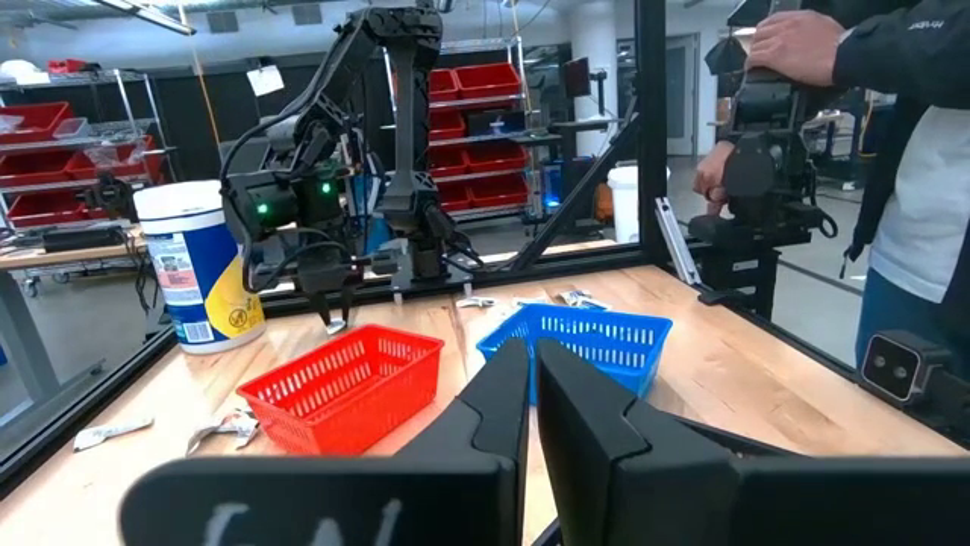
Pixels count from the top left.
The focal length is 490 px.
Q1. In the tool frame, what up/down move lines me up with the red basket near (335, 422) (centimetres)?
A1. down: 17.5

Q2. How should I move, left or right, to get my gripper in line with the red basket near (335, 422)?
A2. left

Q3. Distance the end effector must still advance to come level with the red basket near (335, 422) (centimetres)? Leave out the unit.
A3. 21.5

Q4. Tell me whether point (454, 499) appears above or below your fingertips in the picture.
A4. below

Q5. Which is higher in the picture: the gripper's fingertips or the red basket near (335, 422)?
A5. the gripper's fingertips

